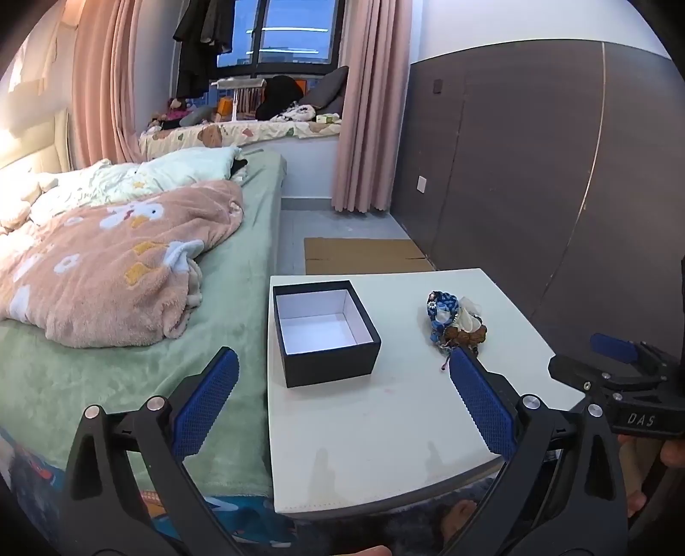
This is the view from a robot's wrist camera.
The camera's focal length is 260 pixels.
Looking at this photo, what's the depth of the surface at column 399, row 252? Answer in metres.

About 1.510 m.

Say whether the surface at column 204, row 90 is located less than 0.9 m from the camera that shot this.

No.

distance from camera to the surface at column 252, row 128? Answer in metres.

About 1.513 m.

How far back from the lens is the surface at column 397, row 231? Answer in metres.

About 1.753 m.

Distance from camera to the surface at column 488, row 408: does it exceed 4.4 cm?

Yes.

